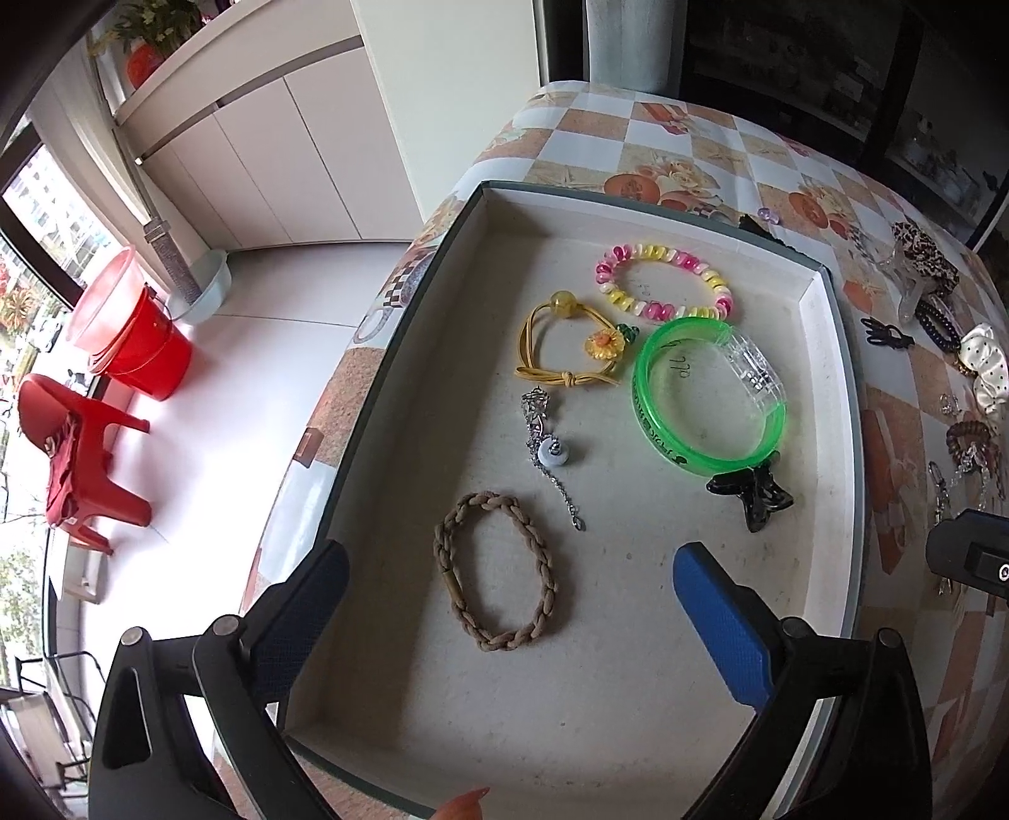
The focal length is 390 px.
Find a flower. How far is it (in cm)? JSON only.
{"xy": [604, 345], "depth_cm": 16.8}
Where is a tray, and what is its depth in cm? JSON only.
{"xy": [615, 716], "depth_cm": 12.1}
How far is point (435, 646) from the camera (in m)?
0.136
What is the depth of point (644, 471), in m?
0.155
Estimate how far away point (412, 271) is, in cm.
21.6
